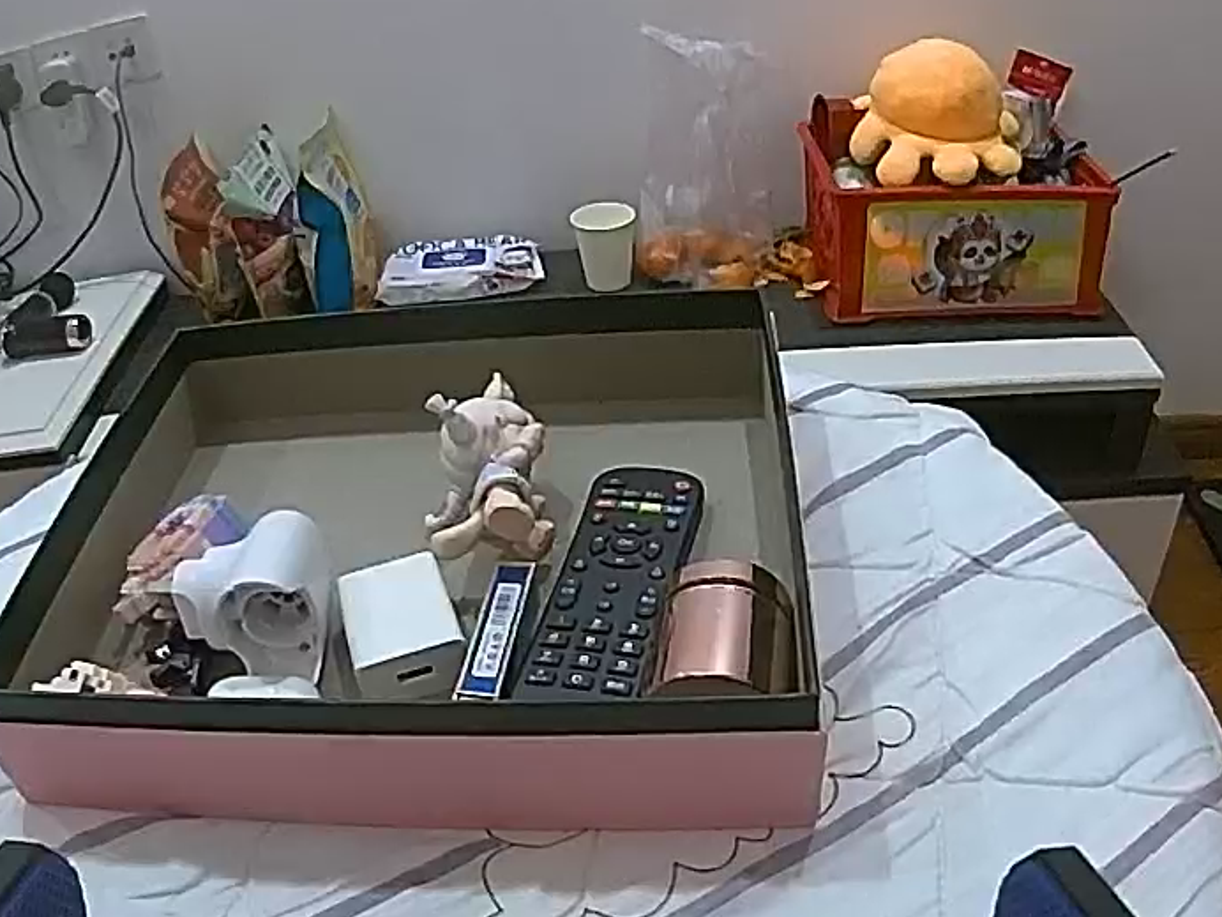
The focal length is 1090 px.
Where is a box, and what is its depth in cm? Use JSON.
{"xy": [311, 417], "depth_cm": 51.7}
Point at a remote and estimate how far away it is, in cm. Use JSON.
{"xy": [597, 624], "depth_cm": 37.4}
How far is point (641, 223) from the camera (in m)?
1.23
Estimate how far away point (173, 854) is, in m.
0.35
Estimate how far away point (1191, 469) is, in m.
1.47
